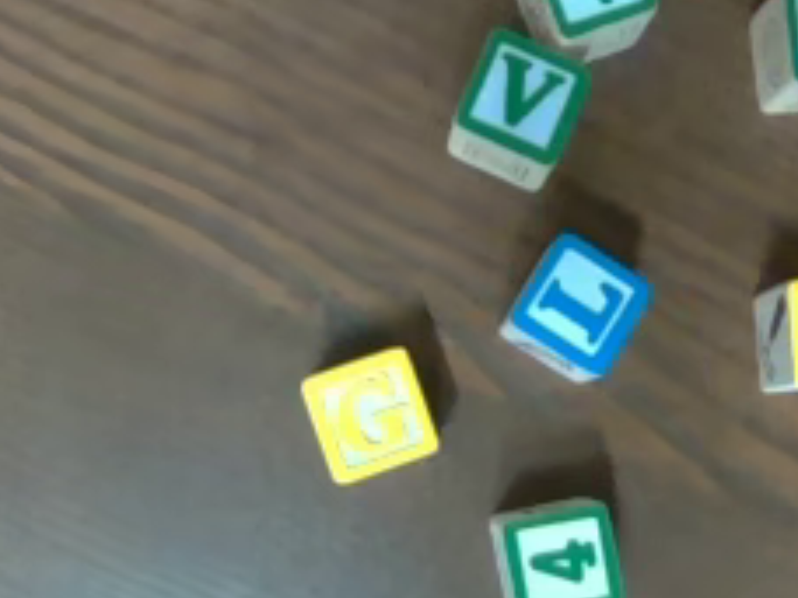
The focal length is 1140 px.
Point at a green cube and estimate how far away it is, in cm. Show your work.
Position in the image: (554, 540)
Edges: (498, 575), (619, 551)
Size in the image = sqrt((619 - 498)^2 + (575 - 551)^2) = 123 px
Actual size ≈ 3.4 cm
Distance = focal length * actual size / size in the image = 1140 * 3.4 / 123 = 31.5 cm
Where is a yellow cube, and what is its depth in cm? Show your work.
Position in the image: (365, 410)
Edges: (351, 361), (388, 466)
Size in the image = sqrt((388 - 351)^2 + (466 - 361)^2) = 111 px
Actual size ≈ 3.0 cm
Distance = focal length * actual size / size in the image = 1140 * 3.0 / 111 = 30.8 cm
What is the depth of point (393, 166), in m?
0.338
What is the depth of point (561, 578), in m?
0.314
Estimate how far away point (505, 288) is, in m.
0.341
